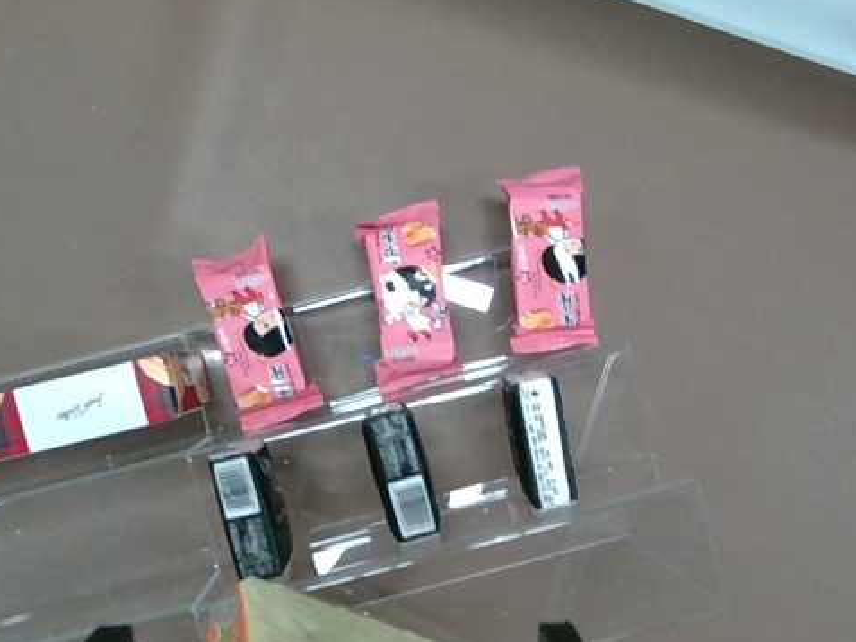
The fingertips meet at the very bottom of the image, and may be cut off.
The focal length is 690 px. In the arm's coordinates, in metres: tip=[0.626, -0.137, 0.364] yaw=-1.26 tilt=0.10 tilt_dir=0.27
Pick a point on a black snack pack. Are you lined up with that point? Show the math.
Black snack pack: pixel (397, 454)
Spot straight below the gripper: (370, 475)
Gap right in the image ≈ 0.015 m
Gap up in the image ≈ 0.012 m
Image right, in the arm's axes = (cos(yaw), sin(yaw)) = (cos(-1.26), sin(-1.26)) = (0.306, -0.952)
Image up, in the arm's axes = (-sin(yaw), cos(yaw)) = (0.952, 0.306)
Move = gap right × image right + gap up × image up = 0.015 × (0.306, -0.952) + 0.012 × (0.952, 0.306) = (0.016, -0.011) m
Goal = tip + move = (0.626, -0.137) + (0.016, -0.011) = (0.642, -0.148) m
Length of the move = √(0.016² + (-0.011)²) = 0.019 m
Lined up (within 0.02 m)? 0.019 < 0.02, so yes
